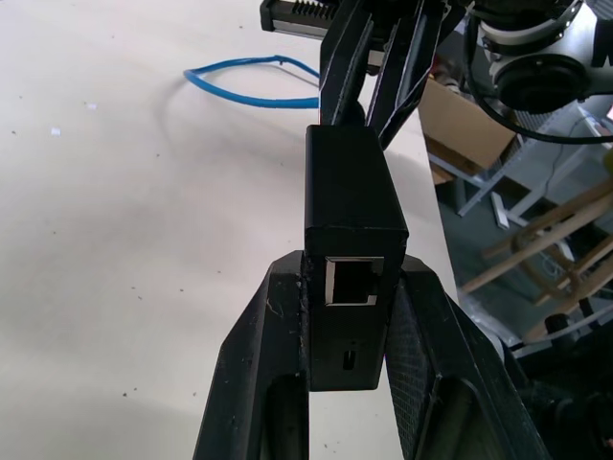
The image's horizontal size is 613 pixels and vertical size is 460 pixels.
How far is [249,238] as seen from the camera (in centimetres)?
22.6

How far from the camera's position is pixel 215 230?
0.720 ft

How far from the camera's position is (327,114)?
0.103 meters

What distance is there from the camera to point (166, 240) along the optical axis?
0.203m

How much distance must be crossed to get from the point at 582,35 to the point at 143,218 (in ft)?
0.999

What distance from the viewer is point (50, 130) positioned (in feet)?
0.715

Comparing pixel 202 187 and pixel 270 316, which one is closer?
pixel 270 316

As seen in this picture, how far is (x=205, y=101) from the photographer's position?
0.975 feet

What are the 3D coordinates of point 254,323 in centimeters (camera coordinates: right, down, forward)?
(-0.9, 1.6, 6.8)

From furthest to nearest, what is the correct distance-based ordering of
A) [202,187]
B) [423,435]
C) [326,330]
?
1. [202,187]
2. [326,330]
3. [423,435]

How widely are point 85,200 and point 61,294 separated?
2.22 inches

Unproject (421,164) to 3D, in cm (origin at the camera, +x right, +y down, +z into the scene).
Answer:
(10.4, -6.1, 34.0)

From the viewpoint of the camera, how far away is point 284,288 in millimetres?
73

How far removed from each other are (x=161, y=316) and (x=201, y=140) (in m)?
0.138

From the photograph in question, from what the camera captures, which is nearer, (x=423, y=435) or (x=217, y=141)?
(x=423, y=435)

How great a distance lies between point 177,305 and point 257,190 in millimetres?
101

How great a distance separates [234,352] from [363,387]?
47 mm

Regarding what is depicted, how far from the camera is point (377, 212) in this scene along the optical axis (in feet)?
0.250

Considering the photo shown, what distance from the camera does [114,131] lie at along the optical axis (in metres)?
0.238

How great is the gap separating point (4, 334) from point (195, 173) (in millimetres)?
132

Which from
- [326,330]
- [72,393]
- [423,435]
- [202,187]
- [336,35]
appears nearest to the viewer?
[423,435]

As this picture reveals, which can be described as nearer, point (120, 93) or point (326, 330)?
point (326, 330)

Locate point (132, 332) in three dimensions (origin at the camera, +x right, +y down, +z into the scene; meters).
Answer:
(-0.077, 0.044, 0.165)
